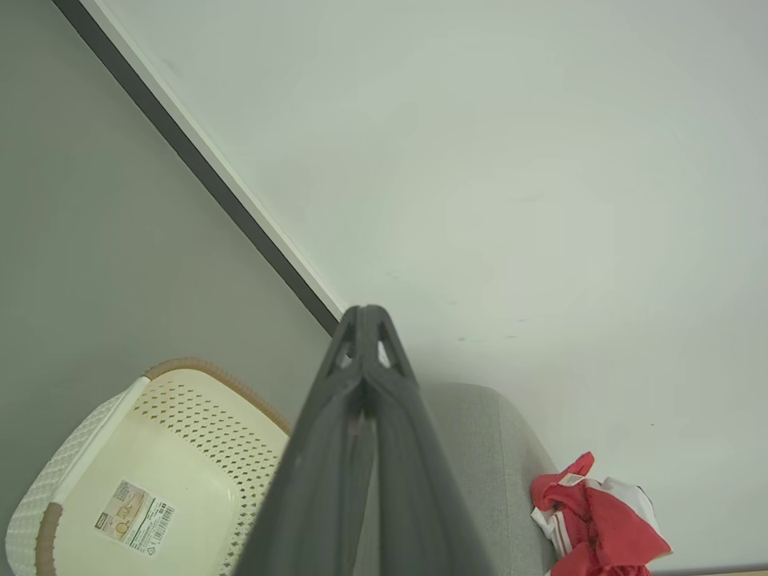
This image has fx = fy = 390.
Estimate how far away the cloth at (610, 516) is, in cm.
53.3
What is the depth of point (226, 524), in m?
0.523
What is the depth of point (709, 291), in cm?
64.0
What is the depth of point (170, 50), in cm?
53.7
